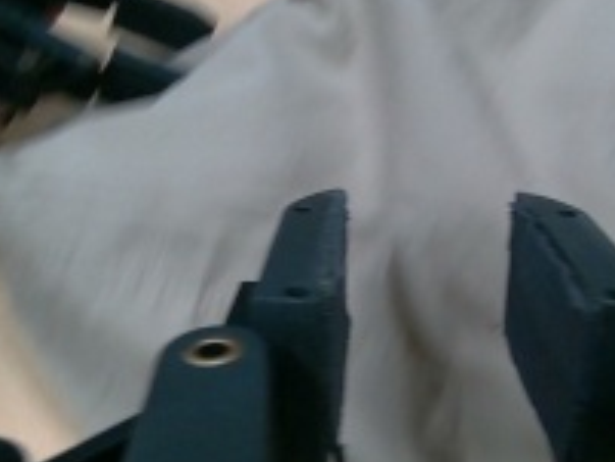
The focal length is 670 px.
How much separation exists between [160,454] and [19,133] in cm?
26.4

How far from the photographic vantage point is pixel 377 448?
0.15 meters

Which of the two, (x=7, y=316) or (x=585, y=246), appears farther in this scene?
(x=7, y=316)

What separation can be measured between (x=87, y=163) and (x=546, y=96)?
154mm

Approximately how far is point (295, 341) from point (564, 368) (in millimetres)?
33

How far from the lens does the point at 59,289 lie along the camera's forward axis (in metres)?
0.21

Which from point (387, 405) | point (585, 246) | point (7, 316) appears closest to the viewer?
point (585, 246)

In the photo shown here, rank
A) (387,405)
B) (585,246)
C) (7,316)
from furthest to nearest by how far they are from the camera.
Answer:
1. (7,316)
2. (387,405)
3. (585,246)

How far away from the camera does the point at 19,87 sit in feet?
0.74

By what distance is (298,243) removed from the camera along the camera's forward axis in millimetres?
91

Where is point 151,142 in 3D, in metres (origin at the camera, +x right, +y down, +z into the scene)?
(-0.053, -0.031, 0.234)

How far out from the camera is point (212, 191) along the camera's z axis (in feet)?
0.72

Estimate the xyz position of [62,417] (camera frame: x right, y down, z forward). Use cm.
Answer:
(-6.8, 5.3, 19.6)

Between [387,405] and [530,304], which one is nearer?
[530,304]

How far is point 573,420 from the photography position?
0.248ft

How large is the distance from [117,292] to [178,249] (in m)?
0.02

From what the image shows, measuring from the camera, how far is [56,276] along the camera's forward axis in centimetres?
21.0

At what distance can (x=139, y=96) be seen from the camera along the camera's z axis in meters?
0.25

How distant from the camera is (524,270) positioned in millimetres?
94

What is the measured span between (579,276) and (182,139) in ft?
0.58

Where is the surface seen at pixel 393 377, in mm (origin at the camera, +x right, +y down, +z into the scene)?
(22, 37, 165)

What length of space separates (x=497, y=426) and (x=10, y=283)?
0.514ft
